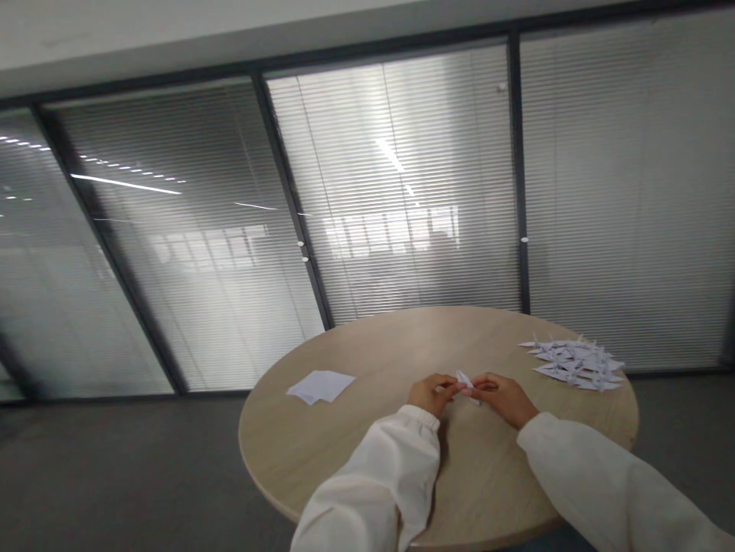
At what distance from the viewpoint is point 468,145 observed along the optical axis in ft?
3.433

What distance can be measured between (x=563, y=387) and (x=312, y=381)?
53.9 cm

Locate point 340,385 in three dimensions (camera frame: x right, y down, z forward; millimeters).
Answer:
(-56, 326, 572)

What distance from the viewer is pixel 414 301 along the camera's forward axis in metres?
1.781

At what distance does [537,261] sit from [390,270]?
97.1 cm

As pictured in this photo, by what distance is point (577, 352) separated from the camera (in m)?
0.483

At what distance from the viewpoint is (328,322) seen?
150.6cm

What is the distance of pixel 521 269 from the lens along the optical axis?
44.11 inches

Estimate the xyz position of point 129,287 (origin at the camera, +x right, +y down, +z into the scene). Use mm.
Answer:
(-1485, 96, 1950)

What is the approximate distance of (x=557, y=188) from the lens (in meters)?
0.998

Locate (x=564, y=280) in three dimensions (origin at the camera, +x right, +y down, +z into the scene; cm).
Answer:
(100.1, 3.1, 107.2)

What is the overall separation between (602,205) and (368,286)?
146.6 centimetres

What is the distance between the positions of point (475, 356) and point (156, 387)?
2361 mm

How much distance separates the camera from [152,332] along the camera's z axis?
189.8 cm

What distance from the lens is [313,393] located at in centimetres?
56.1

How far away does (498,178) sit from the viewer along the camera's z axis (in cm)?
104.6
